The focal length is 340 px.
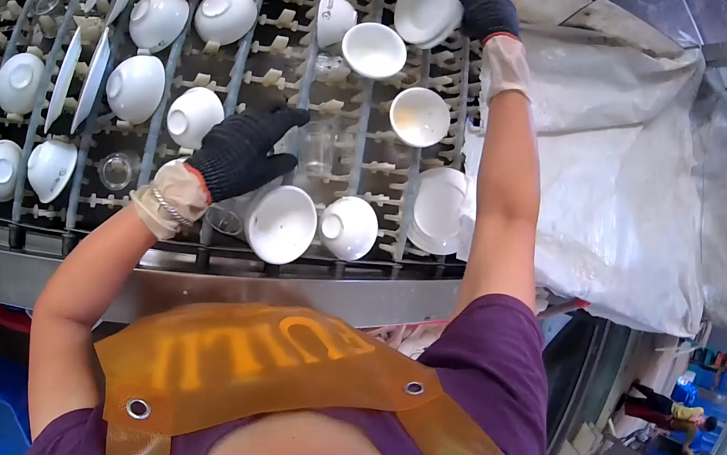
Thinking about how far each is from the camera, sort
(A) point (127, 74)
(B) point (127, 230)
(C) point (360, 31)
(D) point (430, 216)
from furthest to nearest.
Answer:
(D) point (430, 216) → (C) point (360, 31) → (A) point (127, 74) → (B) point (127, 230)

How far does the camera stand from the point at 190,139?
375 mm

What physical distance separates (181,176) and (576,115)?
28.60 inches

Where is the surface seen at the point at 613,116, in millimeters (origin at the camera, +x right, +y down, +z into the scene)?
(581, -250, 585)

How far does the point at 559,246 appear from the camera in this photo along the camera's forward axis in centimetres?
50.0

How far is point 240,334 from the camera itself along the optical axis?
0.247m

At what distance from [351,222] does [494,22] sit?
32.3cm

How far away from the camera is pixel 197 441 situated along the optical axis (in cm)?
14.6

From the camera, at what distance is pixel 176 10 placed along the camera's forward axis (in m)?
0.341

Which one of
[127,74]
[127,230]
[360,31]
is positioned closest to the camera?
[127,230]

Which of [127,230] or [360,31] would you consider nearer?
[127,230]

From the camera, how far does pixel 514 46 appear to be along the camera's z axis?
12.72 inches

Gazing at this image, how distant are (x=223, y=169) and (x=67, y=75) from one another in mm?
251

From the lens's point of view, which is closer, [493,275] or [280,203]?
[493,275]

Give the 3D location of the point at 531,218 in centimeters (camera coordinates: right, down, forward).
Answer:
(18.8, -1.0, 34.2)

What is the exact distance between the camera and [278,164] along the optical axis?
1.170 feet

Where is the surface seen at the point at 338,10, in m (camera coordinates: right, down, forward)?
(-0.031, -0.314, 0.413)

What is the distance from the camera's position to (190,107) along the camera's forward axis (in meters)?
0.367

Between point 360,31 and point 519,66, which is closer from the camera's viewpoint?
point 519,66

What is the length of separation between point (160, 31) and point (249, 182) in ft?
0.900

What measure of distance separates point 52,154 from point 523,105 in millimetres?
597

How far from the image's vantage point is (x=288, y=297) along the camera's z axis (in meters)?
0.459

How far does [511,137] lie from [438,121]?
0.187m
